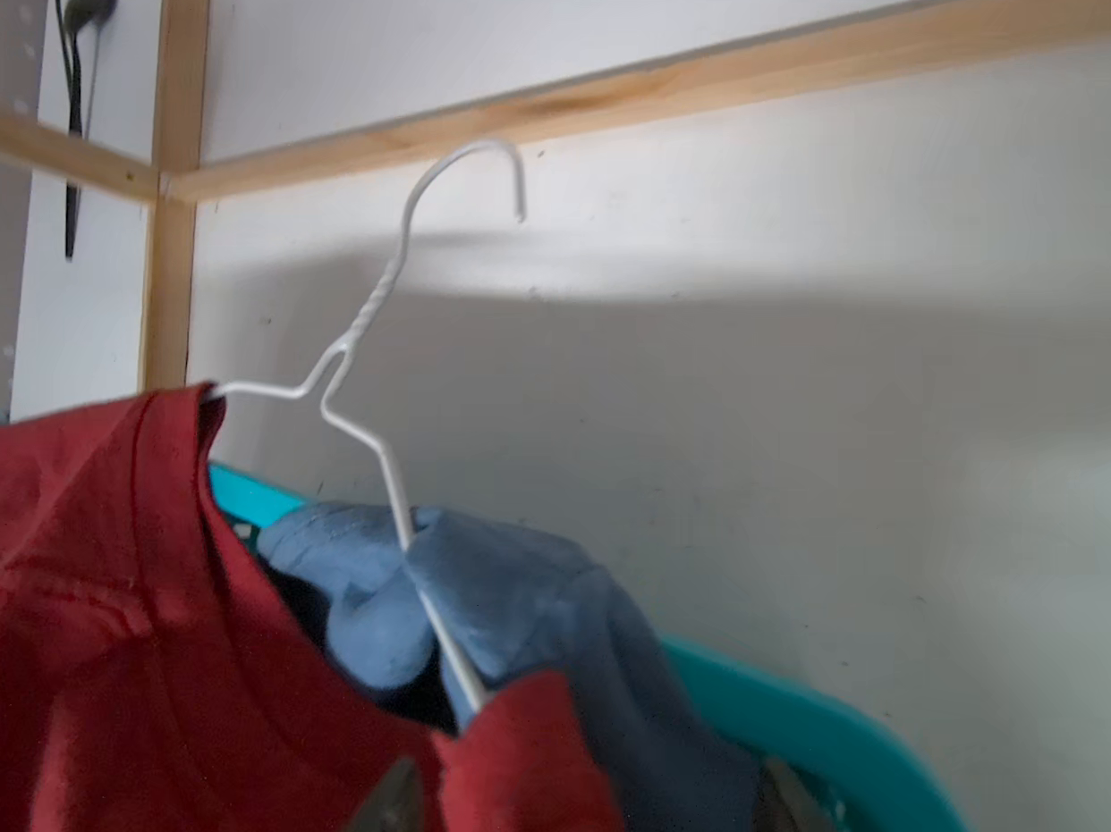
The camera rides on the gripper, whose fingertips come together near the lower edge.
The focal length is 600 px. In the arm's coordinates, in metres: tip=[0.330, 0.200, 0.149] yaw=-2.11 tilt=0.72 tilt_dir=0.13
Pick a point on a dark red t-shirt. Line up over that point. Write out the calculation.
Dark red t-shirt: at (63, 756)
Where the gripper would land: (639, 742)
Gap right in the picture ≈ -0.149 m
Gap up in the picture ≈ -0.020 m
Picture right, in the arm's axes = (cos(yaw), sin(yaw)) = (cos(-2.11), sin(-2.11)) = (-0.513, -0.858)
Picture up, in the arm's axes = (-sin(yaw), cos(yaw)) = (0.858, -0.513)
Move = gap right · picture right + gap up · picture up = -0.149 · (-0.513, -0.858) + (-0.020) · (0.858, -0.513) = (0.059, 0.138) m
Target = tip + move = (0.330, 0.200) + (0.059, 0.138) = (0.389, 0.338) m
Distance to move = √(0.059² + 0.138²) = 0.150 m
Lined up before moving (within 0.02 m)? 0.150 ≥ 0.02, so no
